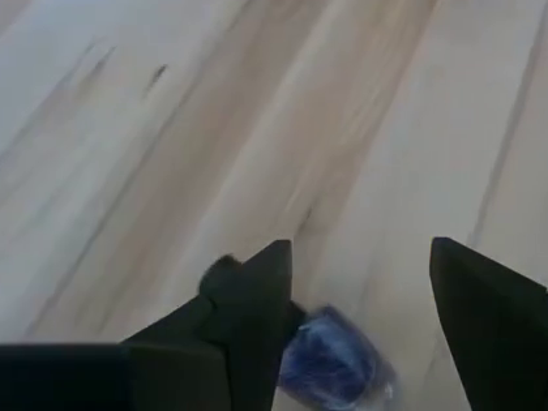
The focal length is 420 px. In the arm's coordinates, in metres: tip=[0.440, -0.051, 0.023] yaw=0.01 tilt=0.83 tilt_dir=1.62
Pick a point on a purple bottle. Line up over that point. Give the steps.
Purple bottle: pixel (333, 359)
Spot straight below the gripper: (363, 287)
Gap right in the image ≈ -0.009 m
Gap up in the image ≈ -0.023 m
Image right, in the arm's axes = (cos(yaw), sin(yaw)) = (cos(0.01), sin(0.01)) = (1.000, 0.010)
Image up, in the arm's axes = (-sin(yaw), cos(yaw)) = (-0.010, 1.000)
Move = gap right × image right + gap up × image up = -0.009 × (1.000, 0.010) + (-0.023) × (-0.010, 1.000) = (-0.009, -0.023) m
Goal = tip + move = (0.440, -0.051) + (-0.009, -0.023) = (0.431, -0.074) m
Length of the move = √((-0.009)² + (-0.023)²) = 0.025 m
Lined up before moving (within 0.02 m)? 0.025 ≥ 0.02, so no
